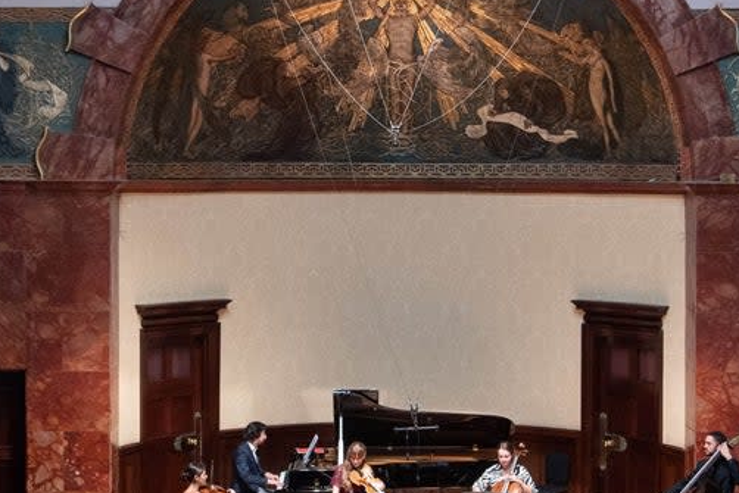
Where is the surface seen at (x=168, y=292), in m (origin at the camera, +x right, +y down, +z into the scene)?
(-2.37, 0.53, 18.08)

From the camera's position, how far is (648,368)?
58.3ft

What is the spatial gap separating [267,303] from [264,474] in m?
3.02

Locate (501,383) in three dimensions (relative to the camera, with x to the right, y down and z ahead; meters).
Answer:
(1.65, 1.70, 19.04)

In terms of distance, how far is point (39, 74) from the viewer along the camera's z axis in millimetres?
16652

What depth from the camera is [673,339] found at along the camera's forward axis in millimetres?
17254

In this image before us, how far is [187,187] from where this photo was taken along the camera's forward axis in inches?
692

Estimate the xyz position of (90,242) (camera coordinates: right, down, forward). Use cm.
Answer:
(-305, -6, 1673)

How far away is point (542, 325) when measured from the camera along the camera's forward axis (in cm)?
1880

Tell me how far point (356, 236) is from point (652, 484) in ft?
15.2

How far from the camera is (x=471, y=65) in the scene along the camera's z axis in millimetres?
17493

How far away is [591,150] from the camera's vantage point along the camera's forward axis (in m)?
17.5

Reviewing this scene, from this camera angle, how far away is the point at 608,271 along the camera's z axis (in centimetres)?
1810

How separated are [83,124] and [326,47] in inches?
115

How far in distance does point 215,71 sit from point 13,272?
3.19 meters

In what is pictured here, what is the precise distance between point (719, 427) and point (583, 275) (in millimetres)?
2737

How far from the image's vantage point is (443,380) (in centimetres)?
1910

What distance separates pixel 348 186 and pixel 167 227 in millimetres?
2191
